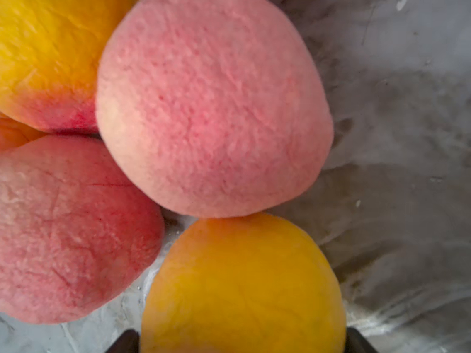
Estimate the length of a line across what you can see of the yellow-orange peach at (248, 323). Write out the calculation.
Actual size ≈ 6.3 cm
Endpoints: (142, 323), (345, 323)
Size in the image = 345 - 142 = 203 px
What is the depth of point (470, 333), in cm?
10.5
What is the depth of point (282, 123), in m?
0.070
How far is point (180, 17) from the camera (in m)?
0.068
